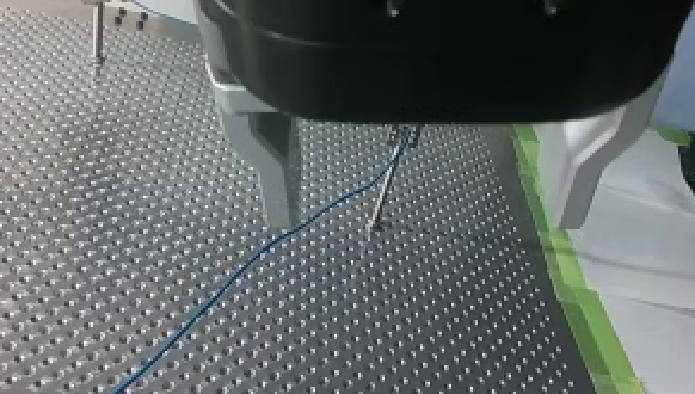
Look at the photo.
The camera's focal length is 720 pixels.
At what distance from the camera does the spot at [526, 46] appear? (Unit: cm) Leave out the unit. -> 8.9
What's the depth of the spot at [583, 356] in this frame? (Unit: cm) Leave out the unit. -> 69.1
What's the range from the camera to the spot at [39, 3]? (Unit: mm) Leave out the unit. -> 991
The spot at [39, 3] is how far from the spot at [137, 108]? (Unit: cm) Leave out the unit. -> 27.5
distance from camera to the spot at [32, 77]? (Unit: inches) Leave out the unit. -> 33.3
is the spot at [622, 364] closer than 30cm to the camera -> Nope
